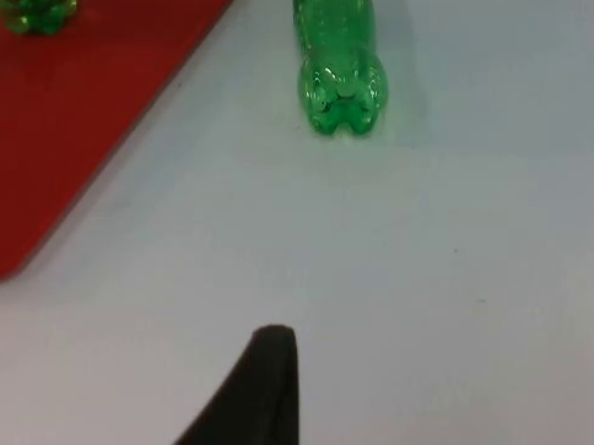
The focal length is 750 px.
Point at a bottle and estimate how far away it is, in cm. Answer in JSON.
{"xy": [344, 90], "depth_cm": 47.8}
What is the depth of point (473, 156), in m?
0.496
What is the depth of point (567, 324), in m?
0.414
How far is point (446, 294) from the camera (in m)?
0.429
